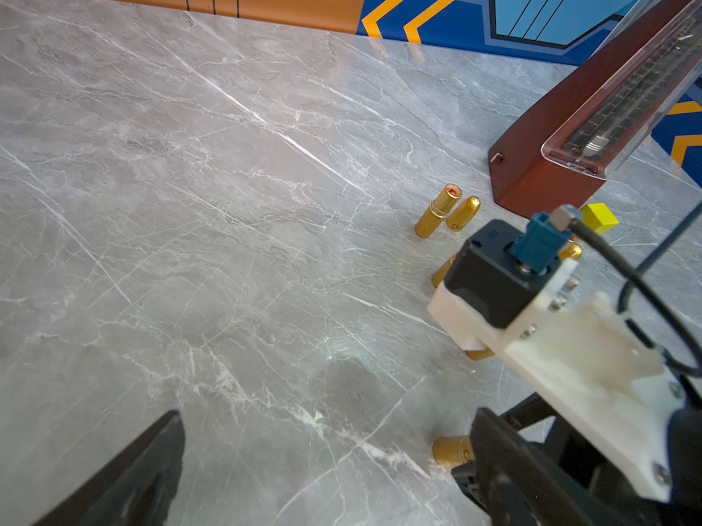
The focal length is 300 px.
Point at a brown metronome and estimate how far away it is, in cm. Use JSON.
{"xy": [554, 158], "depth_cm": 31.3}
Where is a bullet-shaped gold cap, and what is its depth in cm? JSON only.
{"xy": [463, 214], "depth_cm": 30.5}
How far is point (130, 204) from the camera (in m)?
0.253
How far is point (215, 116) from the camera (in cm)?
32.7
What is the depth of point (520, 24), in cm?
58.2
